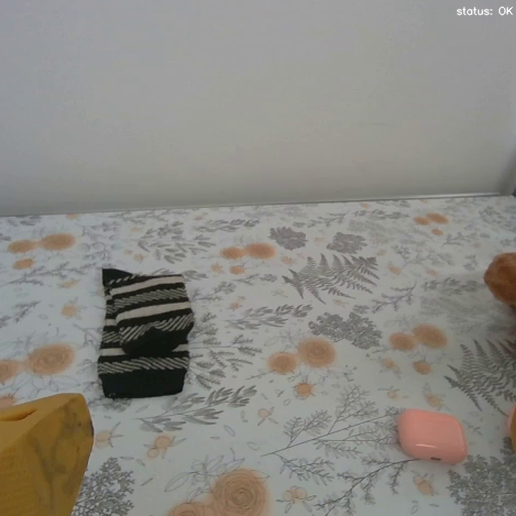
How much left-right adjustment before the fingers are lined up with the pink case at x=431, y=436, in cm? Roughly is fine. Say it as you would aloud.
Right twelve centimetres.
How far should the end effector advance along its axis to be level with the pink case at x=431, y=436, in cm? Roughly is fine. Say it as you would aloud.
Twenty centimetres.
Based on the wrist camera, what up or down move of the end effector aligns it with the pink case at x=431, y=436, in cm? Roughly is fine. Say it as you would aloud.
Down twenty-four centimetres.
